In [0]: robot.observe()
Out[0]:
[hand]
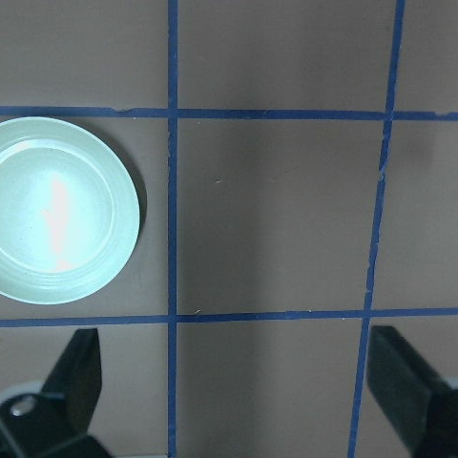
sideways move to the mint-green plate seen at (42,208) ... Left by 18.9 centimetres
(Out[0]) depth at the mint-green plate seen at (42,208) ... 47.7 centimetres
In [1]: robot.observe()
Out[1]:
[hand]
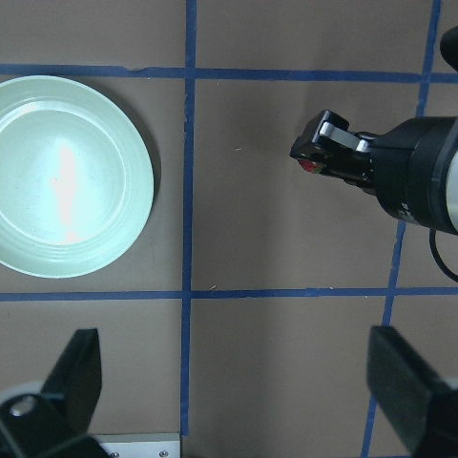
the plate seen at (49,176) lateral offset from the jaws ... Left by 17.1 centimetres
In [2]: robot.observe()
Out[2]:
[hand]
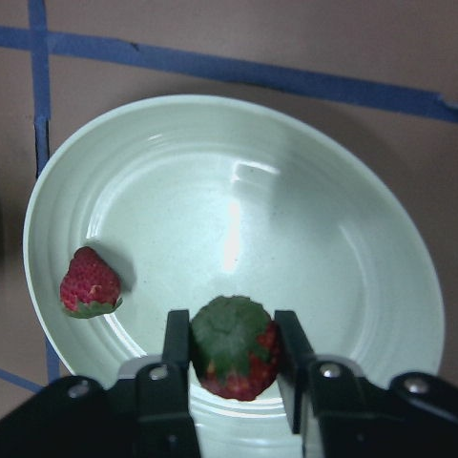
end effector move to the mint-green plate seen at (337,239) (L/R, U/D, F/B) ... Right by 4.5 centimetres / up by 2.7 centimetres / forward by 3.6 centimetres
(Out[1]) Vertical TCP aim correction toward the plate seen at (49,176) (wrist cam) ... Up
